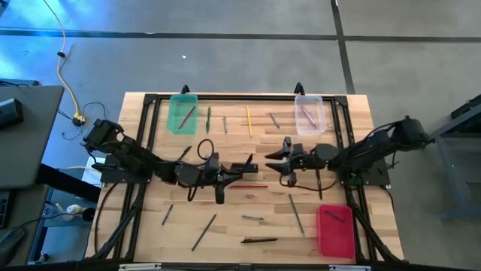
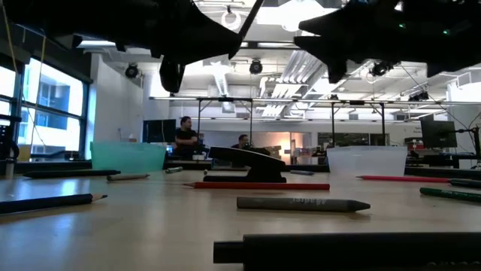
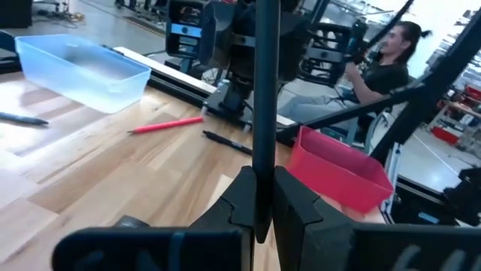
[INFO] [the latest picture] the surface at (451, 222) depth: 57.8 centimetres.
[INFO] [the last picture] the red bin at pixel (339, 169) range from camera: 43.0 centimetres.
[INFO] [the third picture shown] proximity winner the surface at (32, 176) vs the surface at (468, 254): The surface at (468, 254).
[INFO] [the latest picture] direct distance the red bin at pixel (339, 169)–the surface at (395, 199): 26.9 centimetres.
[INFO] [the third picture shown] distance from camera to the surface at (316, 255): 5.0 centimetres.
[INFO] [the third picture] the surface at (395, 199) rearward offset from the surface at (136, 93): 10.7 centimetres.
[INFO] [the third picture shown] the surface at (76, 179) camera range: 29.0 centimetres.
